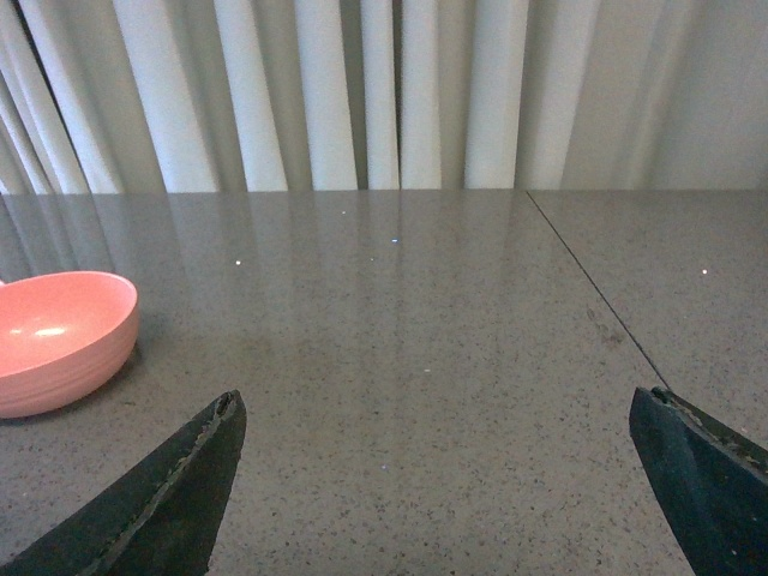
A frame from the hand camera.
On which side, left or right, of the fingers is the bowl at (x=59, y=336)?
left
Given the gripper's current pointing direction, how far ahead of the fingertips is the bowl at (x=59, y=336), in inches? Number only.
9
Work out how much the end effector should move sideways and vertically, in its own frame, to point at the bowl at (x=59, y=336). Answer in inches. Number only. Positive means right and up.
[-11, -6]
